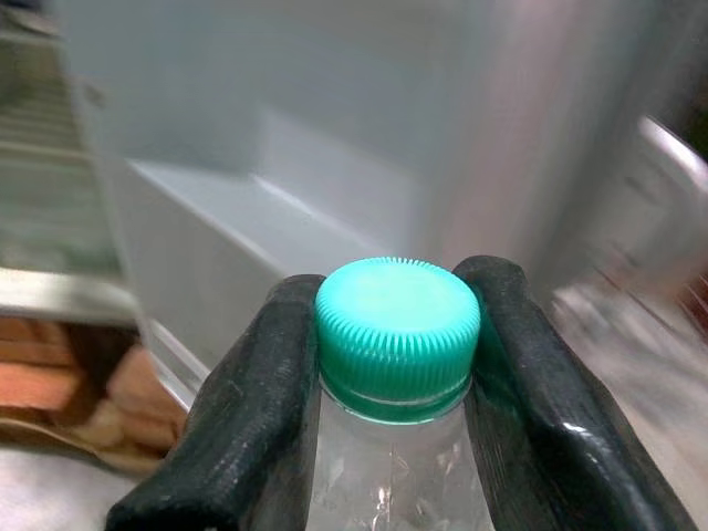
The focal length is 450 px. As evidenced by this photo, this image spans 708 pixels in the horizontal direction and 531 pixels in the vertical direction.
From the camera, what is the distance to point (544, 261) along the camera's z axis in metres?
0.25

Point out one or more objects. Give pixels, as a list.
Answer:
- clear plastic bottle (393, 487)

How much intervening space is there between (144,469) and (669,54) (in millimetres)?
901

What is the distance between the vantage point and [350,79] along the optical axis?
11.18 inches

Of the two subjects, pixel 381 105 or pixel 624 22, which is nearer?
pixel 624 22

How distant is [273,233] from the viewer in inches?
13.18

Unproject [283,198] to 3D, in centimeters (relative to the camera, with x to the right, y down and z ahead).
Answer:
(-5.6, -5.2, 36.9)

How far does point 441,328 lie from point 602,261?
0.687 feet

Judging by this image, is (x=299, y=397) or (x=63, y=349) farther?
(x=63, y=349)

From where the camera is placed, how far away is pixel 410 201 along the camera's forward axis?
289mm

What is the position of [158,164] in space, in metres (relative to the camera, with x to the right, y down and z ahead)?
(-0.173, -0.087, 0.400)

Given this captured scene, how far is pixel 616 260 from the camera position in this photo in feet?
0.79

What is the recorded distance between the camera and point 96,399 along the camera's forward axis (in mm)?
897

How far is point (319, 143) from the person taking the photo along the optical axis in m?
0.33

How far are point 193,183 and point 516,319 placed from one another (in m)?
0.36

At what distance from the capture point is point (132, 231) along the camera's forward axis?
1.512 feet

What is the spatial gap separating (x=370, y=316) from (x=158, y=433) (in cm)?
81.7

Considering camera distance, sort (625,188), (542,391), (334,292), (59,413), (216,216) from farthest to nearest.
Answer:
(59,413)
(216,216)
(625,188)
(334,292)
(542,391)
